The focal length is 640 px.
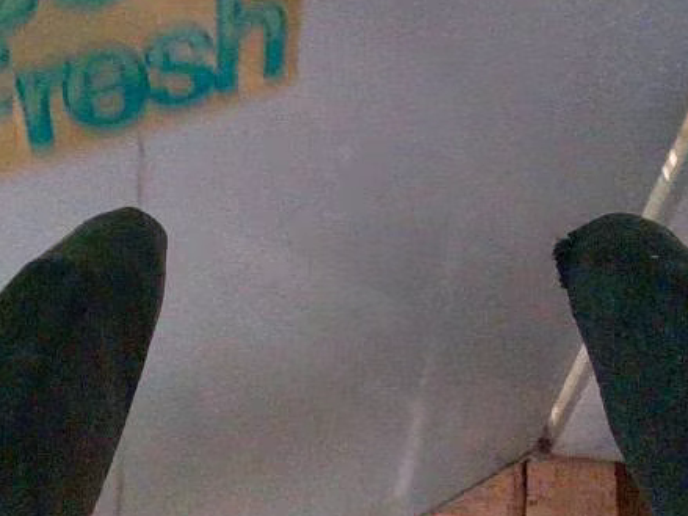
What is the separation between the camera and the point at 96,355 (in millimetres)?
74

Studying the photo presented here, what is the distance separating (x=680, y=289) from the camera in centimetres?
7.7

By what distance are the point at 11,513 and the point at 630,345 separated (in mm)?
75

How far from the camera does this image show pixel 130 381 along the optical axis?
0.090 m

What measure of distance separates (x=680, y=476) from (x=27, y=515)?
0.073 metres

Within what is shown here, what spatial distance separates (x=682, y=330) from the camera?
75 mm

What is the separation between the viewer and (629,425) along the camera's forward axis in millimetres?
88

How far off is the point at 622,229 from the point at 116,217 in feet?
0.247

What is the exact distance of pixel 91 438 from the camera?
2.93 inches

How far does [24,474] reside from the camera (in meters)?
0.061

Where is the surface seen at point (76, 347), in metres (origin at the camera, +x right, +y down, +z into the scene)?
(-0.030, 0.010, 0.069)

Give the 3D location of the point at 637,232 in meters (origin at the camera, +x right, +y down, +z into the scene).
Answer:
(0.042, -0.004, 0.091)

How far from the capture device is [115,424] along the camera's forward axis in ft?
0.277

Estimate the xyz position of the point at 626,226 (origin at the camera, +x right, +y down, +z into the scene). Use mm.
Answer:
(41, -5, 94)

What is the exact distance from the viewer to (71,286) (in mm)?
72
